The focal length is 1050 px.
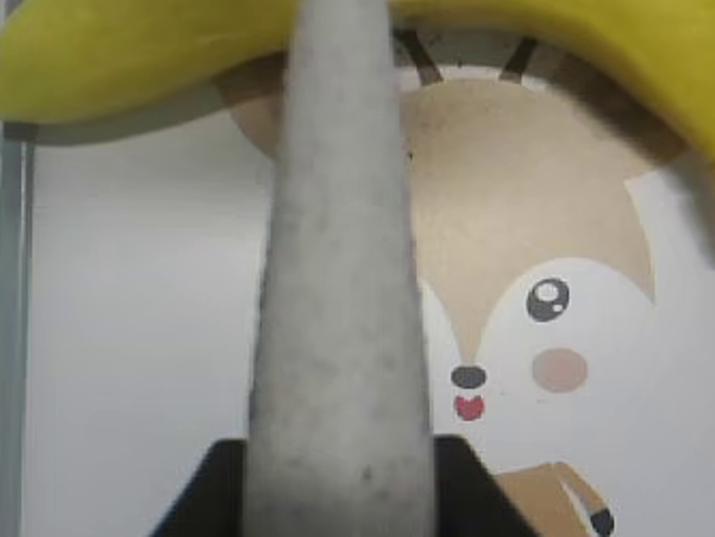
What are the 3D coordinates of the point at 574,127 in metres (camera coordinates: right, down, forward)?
(0.053, -0.034, 0.260)

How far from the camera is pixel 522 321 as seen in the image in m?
0.255

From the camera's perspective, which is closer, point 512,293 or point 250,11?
point 250,11

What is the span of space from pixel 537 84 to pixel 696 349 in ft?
0.246

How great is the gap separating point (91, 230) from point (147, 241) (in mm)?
14

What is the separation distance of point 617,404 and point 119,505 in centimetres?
12.2

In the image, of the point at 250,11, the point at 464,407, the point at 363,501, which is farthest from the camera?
the point at 464,407

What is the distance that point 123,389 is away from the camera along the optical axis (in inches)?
10.01

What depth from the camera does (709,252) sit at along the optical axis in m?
0.257

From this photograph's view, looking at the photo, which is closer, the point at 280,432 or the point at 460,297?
the point at 280,432

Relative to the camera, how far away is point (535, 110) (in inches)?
10.26

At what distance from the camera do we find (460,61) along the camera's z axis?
0.859ft

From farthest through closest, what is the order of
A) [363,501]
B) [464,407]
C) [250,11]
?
[464,407] → [250,11] → [363,501]

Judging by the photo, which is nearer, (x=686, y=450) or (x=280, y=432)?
(x=280, y=432)

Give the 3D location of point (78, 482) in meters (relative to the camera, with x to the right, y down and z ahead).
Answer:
(-0.067, 0.051, 0.252)

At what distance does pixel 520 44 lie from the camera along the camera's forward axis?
0.262 m

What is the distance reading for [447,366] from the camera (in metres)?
0.254

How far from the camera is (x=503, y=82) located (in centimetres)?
26.1

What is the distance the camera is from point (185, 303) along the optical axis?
25.6 centimetres

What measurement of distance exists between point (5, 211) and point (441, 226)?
0.352 feet

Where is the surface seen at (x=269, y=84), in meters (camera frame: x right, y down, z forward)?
(-0.022, -0.045, 0.261)

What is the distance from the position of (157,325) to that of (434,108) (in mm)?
86

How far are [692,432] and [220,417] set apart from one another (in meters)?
0.114
